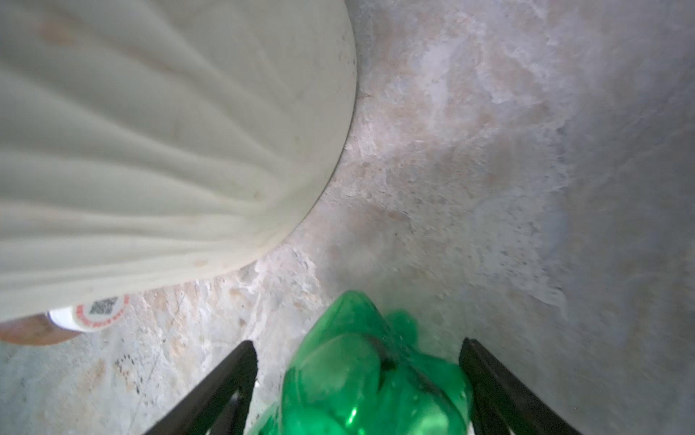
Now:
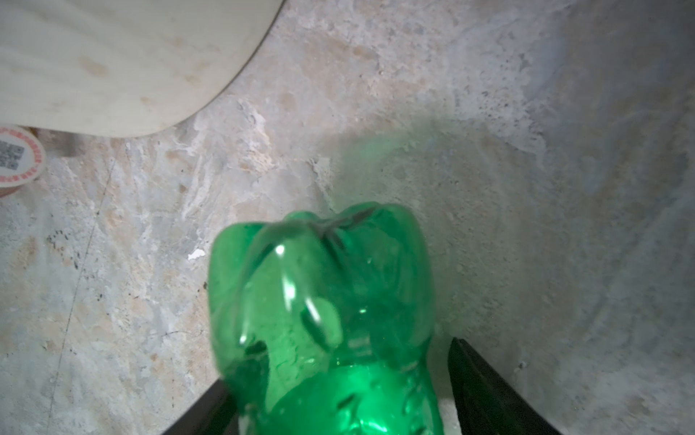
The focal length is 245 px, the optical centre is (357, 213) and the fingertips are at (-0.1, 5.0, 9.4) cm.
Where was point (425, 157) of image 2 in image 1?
[458, 305]
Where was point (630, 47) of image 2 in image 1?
[622, 221]
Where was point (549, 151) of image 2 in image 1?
[570, 304]
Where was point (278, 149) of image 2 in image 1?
[327, 291]
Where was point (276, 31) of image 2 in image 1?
[325, 197]
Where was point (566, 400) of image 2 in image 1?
out of view
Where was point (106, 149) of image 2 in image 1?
[178, 284]
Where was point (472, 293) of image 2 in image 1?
out of view
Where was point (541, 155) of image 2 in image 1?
[563, 308]
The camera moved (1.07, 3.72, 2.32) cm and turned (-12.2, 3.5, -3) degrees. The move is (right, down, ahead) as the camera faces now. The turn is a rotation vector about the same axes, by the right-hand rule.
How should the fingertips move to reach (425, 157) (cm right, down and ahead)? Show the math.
Same point in image 1: (458, 305)
Lens distortion: small, but non-square pixels can throw off triangulation
Estimated depth ≈ 9.7 cm
Right of the camera = (x - centre x) · depth / focal length = (425 - 357) · 9.7 / 245 = 2.7 cm
Down from the camera = (y - centre y) · depth / focal length = (157 - 213) · 9.7 / 245 = -2.2 cm
From the fingertips = (right, down, depth) - fingertips = (2.7, -2.2, 9.7) - (-0.1, 5.0, 9.4) = (2.8, -7.2, 0.3) cm
Between the fingers? no
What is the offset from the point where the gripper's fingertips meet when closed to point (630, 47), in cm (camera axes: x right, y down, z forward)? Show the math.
Same point in image 1: (622, 221)
Lens distortion: small
Without the rotation = (622, 221) rotated by (12.2, -3.5, 3) degrees = (594, 182)
Disparity in y = 182 - 47 = 135 px
Pixels from centre = 182 - 213 = -31 px
Depth = (focal length · move down - pixels from centre · move ahead) / disparity = (245 · 3.72 - (-31) · 2.32) / 135 = (911.4 - (-71.92)) / 135 = 983.32 / 135 = 7.3 cm
Right of the camera ≈ 8.1 cm
Down from the camera ≈ -4.7 cm
From the fingertips = (right, down, depth) - fingertips = (8.1, -4.7, 7.3) - (-0.1, 5.0, 9.4) = (8.2, -9.7, -2.1) cm
Between the fingers? no
